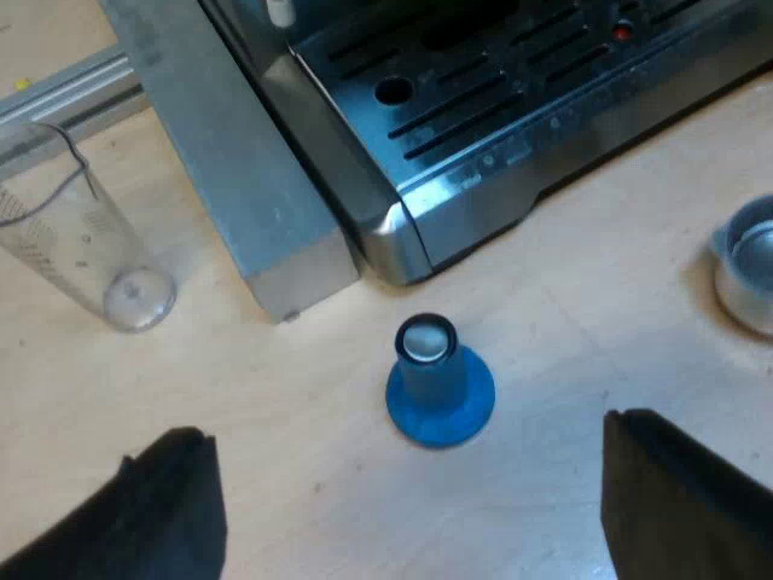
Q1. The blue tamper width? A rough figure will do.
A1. About 5 cm, judging by the image.

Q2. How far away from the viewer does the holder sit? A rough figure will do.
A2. Its depth is about 34 cm.

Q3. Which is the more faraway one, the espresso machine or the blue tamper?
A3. Probably the espresso machine.

